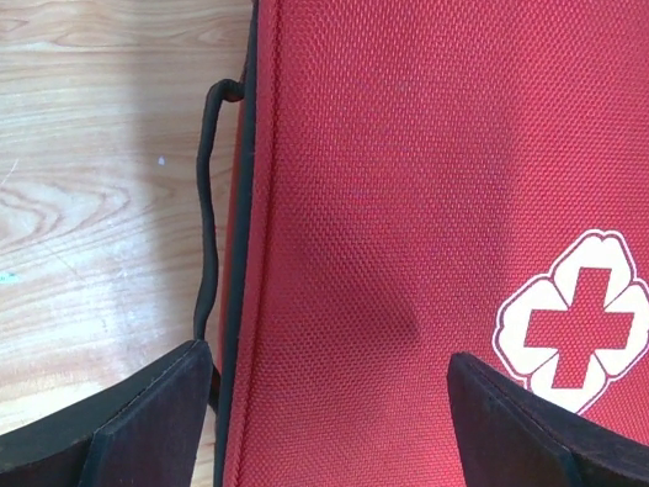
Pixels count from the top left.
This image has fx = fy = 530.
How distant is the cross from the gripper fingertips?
about 9 cm
